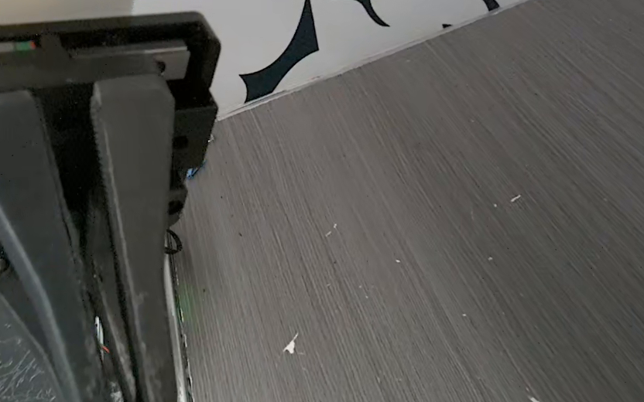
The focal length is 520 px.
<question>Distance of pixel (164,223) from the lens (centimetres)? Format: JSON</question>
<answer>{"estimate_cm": 11.4}</answer>
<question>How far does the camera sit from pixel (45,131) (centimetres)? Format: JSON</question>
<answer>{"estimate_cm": 10.5}</answer>
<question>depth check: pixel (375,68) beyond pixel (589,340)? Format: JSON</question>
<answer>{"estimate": true}</answer>
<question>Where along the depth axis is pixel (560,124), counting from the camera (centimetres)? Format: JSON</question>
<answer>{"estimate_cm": 62.7}</answer>
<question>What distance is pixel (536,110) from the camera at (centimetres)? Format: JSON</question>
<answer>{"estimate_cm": 64.2}</answer>
